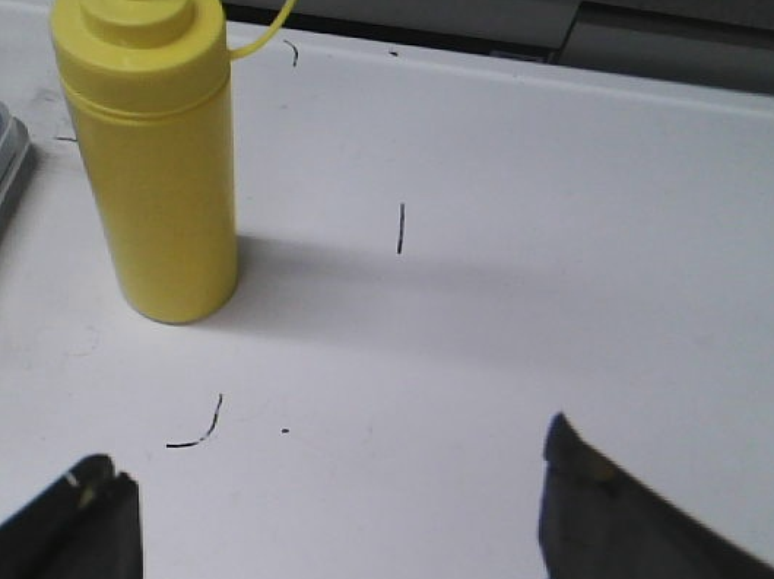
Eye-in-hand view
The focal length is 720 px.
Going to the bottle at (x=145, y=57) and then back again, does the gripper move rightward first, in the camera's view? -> no
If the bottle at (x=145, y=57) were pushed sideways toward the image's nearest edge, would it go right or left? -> left
